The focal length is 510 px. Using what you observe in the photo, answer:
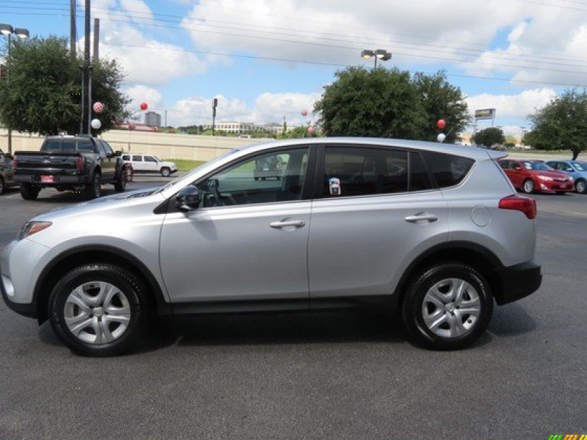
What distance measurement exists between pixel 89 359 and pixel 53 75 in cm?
2749

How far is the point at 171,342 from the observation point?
174 inches

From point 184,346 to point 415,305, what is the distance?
195 centimetres

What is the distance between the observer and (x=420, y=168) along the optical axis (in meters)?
4.36

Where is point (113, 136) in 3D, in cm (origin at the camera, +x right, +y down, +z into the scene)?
(-1927, -897, 5420)

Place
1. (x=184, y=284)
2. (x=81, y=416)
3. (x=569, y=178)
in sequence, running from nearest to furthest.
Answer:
(x=81, y=416) → (x=184, y=284) → (x=569, y=178)

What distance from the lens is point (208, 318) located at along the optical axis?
487cm

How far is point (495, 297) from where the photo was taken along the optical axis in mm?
4545

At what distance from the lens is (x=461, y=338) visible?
4.29 m

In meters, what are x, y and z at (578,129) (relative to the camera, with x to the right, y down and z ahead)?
(23.08, -7.39, 42.32)

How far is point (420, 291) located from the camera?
4.20 meters

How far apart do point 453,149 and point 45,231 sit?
11.4 ft

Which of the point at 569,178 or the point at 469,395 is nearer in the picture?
the point at 469,395

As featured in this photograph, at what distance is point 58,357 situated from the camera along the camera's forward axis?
4.06 metres

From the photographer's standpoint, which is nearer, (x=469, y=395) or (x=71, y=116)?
(x=469, y=395)

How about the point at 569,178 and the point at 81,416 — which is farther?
the point at 569,178

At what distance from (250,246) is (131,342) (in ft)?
4.00

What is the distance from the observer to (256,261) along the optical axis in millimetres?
4001

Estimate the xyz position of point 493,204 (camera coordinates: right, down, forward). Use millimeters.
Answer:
(1647, -125, 4293)

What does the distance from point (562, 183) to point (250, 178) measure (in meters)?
22.6

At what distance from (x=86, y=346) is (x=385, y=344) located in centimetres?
248

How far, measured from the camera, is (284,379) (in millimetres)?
3758

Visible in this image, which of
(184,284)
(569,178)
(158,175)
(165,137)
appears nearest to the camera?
(184,284)
